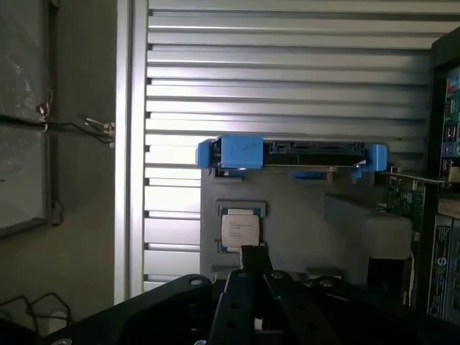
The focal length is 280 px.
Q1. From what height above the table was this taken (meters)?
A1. 0.337

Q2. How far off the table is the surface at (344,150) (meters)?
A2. 0.155

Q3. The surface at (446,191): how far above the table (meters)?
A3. 0.033

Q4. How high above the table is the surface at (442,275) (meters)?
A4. 0.020

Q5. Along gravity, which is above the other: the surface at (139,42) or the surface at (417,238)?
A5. surface at (417,238)

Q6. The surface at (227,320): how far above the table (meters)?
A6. 0.262

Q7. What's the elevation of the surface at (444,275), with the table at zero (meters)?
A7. 0.020

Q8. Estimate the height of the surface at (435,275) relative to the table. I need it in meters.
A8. 0.019

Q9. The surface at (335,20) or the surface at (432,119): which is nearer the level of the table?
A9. surface at (335,20)

